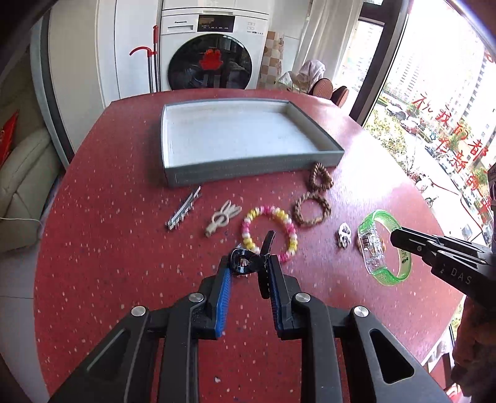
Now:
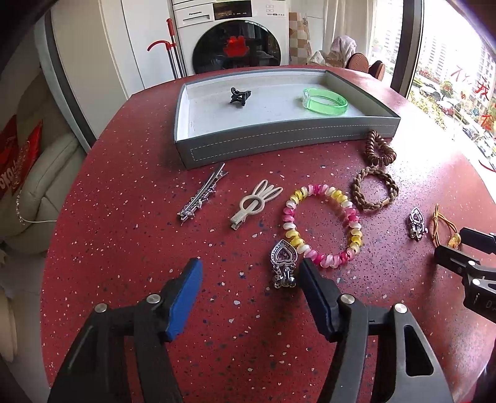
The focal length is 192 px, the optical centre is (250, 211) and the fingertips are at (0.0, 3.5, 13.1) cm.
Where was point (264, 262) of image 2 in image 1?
[228, 259]
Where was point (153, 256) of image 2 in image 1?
[147, 255]
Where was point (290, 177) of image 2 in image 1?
[247, 199]
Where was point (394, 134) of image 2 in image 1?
[337, 164]
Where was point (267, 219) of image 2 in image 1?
[230, 229]
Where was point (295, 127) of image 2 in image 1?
[255, 162]
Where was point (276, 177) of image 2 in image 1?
[238, 198]
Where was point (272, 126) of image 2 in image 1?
[238, 161]
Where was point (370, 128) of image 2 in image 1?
[316, 160]
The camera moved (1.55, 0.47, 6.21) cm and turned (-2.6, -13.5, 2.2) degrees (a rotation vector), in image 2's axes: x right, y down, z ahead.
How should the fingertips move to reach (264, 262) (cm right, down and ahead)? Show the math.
Match in image 1: (228, 259)
Lens distortion: too large to triangulate
Estimated depth ≈ 12.9 cm
Right of the camera = (x - centre x) * depth / focal length = (264 - 250) * 12.9 / 192 = 0.9 cm
Down from the camera = (y - centre y) * depth / focal length = (262 - 211) * 12.9 / 192 = 3.4 cm
From the fingertips = (right, down, depth) - fingertips = (0.9, 3.4, 12.9) - (0.0, 3.5, 13.1) = (0.9, -0.1, -0.2) cm
Between the fingers? yes
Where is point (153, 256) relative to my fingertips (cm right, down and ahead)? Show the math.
Match in image 1: (147, 255)
Lens distortion: too large to triangulate
Estimated depth ≈ 13.6 cm
Right of the camera ≈ -7.7 cm
Down from the camera ≈ 3.5 cm
From the fingertips = (right, down, depth) - fingertips = (-7.7, 3.5, 13.6) - (0.0, 3.5, 13.1) = (-7.7, 0.0, 0.5) cm
Between the fingers? no
